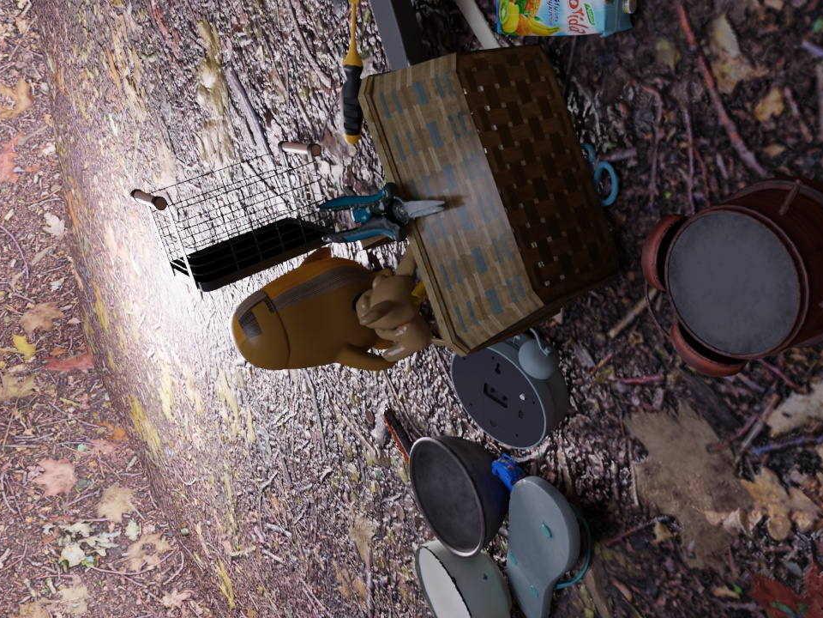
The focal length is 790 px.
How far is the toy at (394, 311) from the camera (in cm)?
93.6
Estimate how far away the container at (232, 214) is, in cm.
108.5
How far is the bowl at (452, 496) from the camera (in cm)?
92.1
